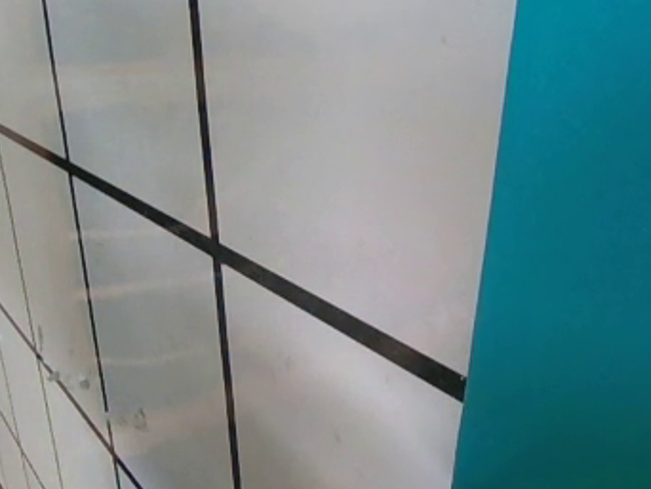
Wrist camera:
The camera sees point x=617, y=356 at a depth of 7 centimeters.
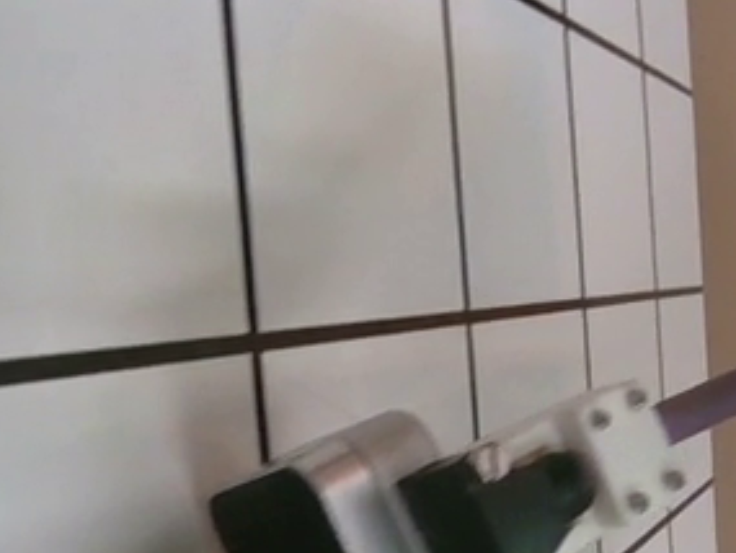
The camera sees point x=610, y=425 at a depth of 15 centimeters.
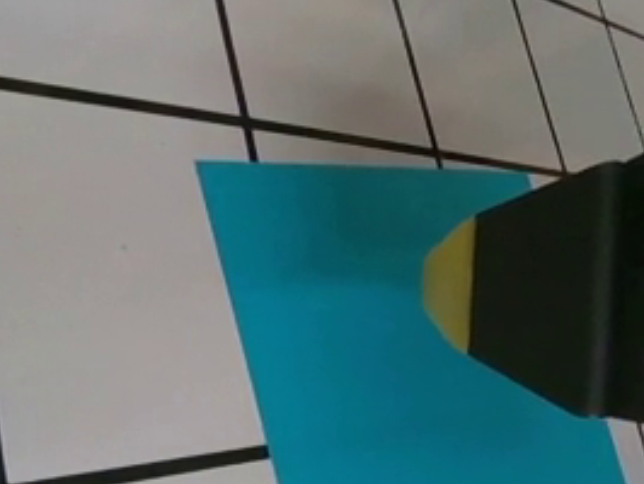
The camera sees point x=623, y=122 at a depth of 52 centimeters.
